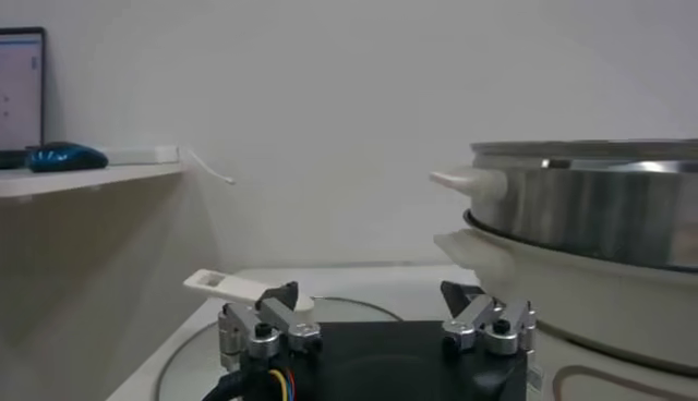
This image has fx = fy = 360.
For this image, determine the depth of point (37, 366). No need to be exact.
=> 836 mm.
From the camera, how far is point (76, 106)? No need to be exact.
=> 733 mm.
What's the camera depth reading for point (591, 117)? No need to be exact.
=> 640 mm.
How far does point (51, 368) lie from the point of view of this shot? No need to be exact.
=> 833 mm.
Need the farther of point (440, 253) and point (610, 362) from the camera.
=> Point (440, 253).
Give the depth of point (119, 99) relative to the camera. No need to be exact.
=> 720 mm.
